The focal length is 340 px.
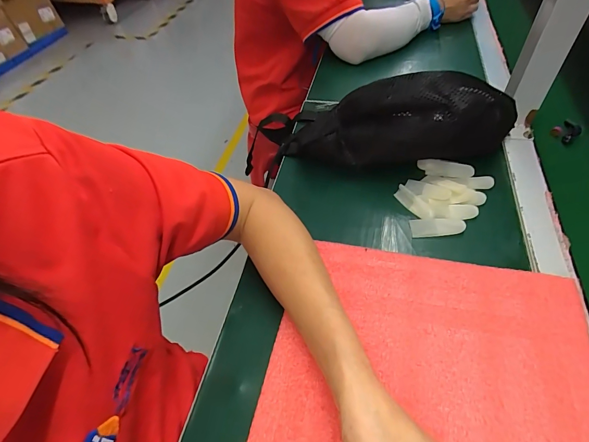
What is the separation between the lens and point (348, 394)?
21.5 centimetres

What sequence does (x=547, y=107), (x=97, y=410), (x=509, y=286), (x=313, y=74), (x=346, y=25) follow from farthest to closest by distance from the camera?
(x=313, y=74), (x=346, y=25), (x=547, y=107), (x=509, y=286), (x=97, y=410)

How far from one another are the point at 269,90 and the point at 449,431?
820 millimetres

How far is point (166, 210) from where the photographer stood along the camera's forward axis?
0.27 meters

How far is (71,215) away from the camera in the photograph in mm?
218

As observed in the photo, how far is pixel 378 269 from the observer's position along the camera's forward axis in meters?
0.34

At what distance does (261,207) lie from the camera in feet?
1.10

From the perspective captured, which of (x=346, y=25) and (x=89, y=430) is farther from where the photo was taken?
(x=346, y=25)

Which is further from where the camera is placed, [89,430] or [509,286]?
[509,286]

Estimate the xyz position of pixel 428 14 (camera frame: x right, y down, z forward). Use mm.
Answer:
(258, -394, 628)

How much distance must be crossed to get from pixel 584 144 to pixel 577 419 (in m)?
0.37

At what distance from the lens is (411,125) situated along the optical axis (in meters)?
0.36

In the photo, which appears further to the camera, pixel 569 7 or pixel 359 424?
pixel 569 7

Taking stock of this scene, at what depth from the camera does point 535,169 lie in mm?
395

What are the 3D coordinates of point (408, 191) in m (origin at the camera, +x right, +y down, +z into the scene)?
(0.137, -0.036, 0.398)

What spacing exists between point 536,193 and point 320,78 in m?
0.52

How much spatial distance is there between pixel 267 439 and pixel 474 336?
0.19 metres

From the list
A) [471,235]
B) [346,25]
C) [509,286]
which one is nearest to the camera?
[509,286]

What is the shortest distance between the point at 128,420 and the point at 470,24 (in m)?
0.81

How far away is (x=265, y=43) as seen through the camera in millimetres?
789

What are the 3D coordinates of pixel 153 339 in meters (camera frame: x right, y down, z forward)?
(-0.113, 0.096, 0.288)

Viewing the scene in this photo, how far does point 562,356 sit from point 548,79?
0.33m

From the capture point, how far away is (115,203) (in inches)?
9.55
